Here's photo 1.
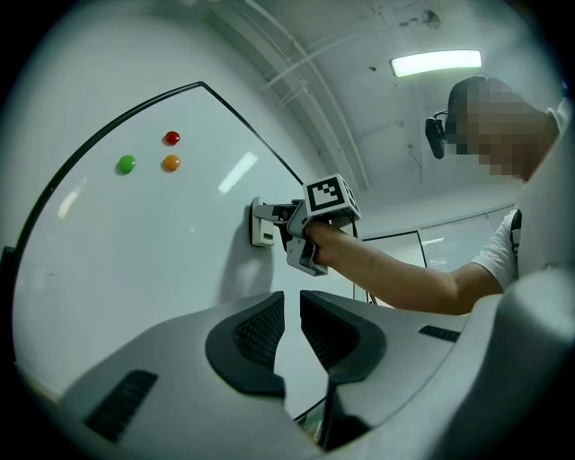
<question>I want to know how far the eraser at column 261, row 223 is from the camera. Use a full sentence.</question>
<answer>In camera coordinates, the eraser at column 261, row 223 has a depth of 0.28 meters.</answer>
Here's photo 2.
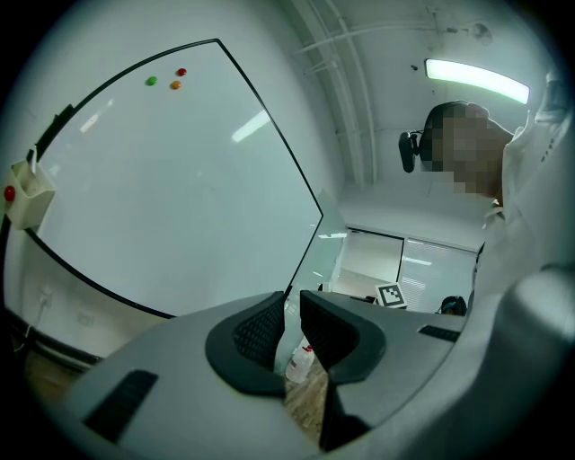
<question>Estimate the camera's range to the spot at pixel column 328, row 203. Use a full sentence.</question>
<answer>The distance between the lens and the spot at pixel column 328, row 203 is 1.70 meters.</answer>
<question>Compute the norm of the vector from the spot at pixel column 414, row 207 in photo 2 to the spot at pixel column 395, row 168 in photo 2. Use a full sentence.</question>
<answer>The vector from the spot at pixel column 414, row 207 in photo 2 to the spot at pixel column 395, row 168 in photo 2 has a length of 0.78 meters.</answer>
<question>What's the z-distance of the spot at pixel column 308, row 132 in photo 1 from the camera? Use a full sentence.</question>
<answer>In camera coordinates, the spot at pixel column 308, row 132 in photo 1 has a depth of 1.85 meters.</answer>
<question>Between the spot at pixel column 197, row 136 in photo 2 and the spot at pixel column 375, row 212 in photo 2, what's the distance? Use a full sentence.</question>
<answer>Going straight from the spot at pixel column 197, row 136 in photo 2 to the spot at pixel column 375, row 212 in photo 2 covers 2.49 meters.</answer>
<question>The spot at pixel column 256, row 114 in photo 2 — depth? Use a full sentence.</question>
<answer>The spot at pixel column 256, row 114 in photo 2 is at a depth of 0.46 meters.</answer>
